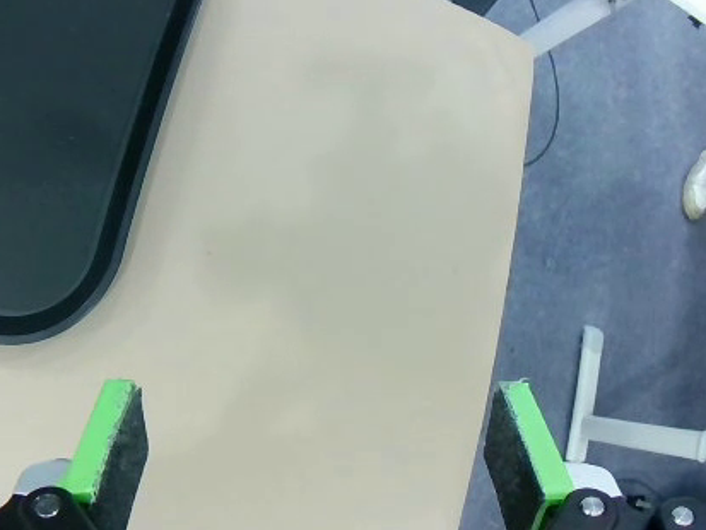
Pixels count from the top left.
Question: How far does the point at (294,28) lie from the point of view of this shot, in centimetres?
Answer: That's 36.0 cm.

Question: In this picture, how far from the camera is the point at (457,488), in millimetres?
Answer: The camera is 374 mm from the point at (457,488).

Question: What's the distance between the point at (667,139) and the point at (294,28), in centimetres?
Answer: 161.6 cm or so.

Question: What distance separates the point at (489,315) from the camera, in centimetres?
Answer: Its depth is about 39.2 cm.

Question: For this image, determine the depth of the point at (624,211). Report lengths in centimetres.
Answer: Looks like 154.0 cm.

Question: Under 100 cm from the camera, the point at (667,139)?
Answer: No

